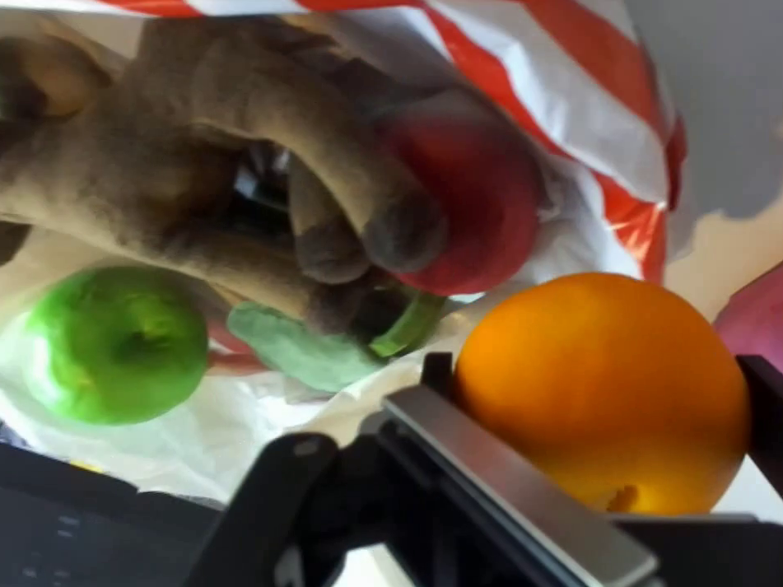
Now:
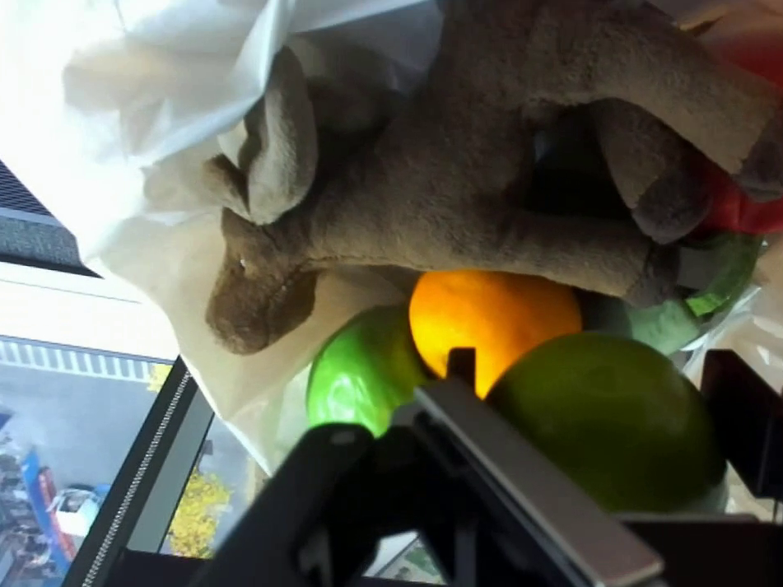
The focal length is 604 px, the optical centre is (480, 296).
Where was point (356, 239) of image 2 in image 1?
[31, 205]
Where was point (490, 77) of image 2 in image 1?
[158, 91]
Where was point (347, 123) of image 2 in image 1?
[44, 92]
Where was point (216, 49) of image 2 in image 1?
out of view
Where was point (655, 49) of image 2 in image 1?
[300, 111]
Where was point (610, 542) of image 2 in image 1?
on the gripper
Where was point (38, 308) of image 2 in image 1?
out of view
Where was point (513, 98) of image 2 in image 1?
[177, 117]
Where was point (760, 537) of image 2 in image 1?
on the gripper
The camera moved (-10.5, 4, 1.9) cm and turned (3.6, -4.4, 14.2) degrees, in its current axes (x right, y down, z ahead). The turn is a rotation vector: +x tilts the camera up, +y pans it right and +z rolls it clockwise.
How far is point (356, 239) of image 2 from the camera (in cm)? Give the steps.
Same point in image 1: (31, 205)
Lens distortion: small
With the camera's turn undone = (31, 205) rotated by (-3.6, 4.4, -14.2) degrees = (96, 348)
Shift in x = 96 - 356 = -260 px
Pixels from centre = 96 - 480 = -384 px
Depth = (focal length · move right - pixels from centre · move ahead) / shift = (604 · (-10.5) - (-384) · 1.9) / (-260) = (-6342 - (-729.6)) / (-260) = -5612.4 / (-260) = 21.6 cm
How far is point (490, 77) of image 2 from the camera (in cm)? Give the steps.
Same point in image 1: (158, 91)
Lens distortion: small
With the camera's turn undone = (158, 91) rotated by (-3.6, 4.4, -14.2) degrees = (186, 214)
Shift in x = 186 - 490 = -304 px
Pixels from centre = 186 - 480 = -294 px
Depth = (focal length · move right - pixels from centre · move ahead) / shift = (604 · (-10.5) - (-294) · 1.9) / (-304) = (-6342 - (-558.6)) / (-304) = -5783.4 / (-304) = 19.0 cm
